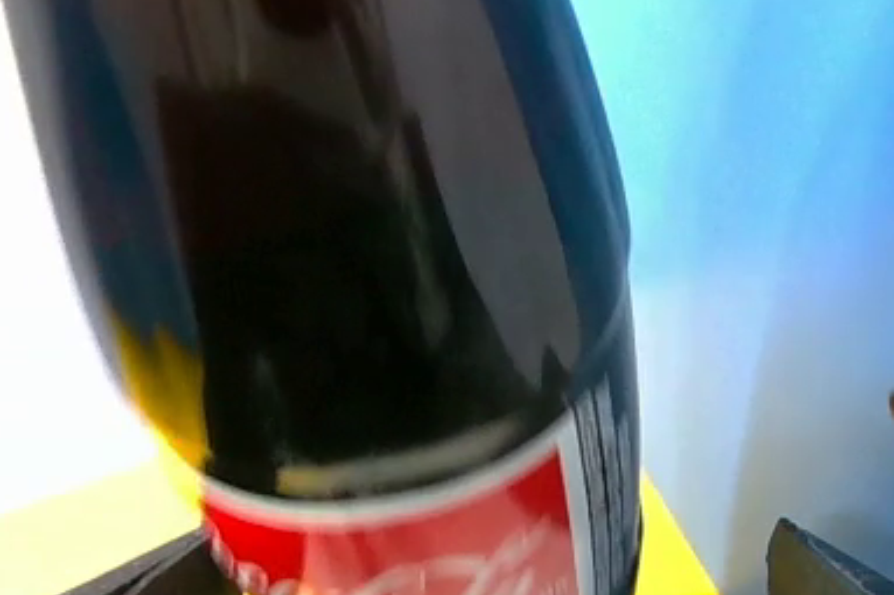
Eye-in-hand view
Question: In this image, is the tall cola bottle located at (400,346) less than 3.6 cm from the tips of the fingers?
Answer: no

